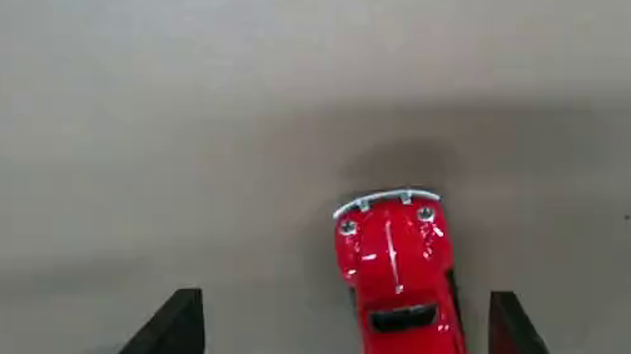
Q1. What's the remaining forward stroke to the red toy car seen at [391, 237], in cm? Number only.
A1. 3.1

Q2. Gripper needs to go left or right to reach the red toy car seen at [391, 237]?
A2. right

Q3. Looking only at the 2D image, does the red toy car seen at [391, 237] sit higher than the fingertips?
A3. yes

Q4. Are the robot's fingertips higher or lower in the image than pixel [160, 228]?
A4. lower

